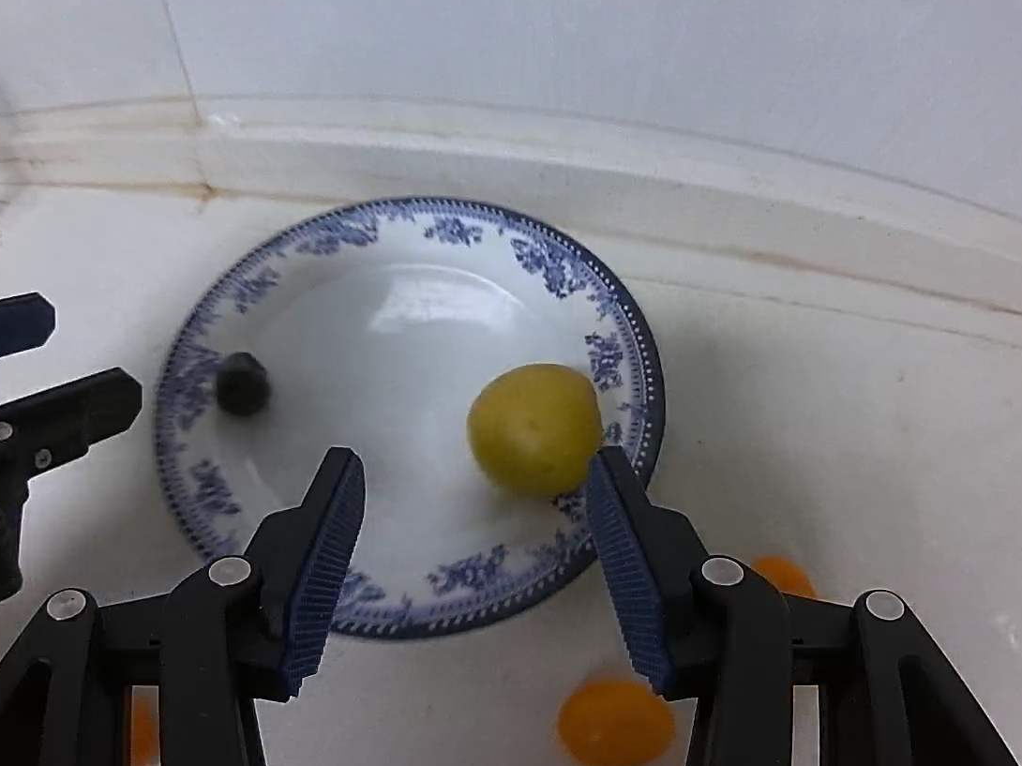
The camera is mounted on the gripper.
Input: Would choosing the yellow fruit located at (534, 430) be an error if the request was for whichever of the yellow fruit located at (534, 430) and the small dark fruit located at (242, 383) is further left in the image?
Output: yes
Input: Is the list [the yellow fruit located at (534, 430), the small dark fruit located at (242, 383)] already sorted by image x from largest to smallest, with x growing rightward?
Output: yes
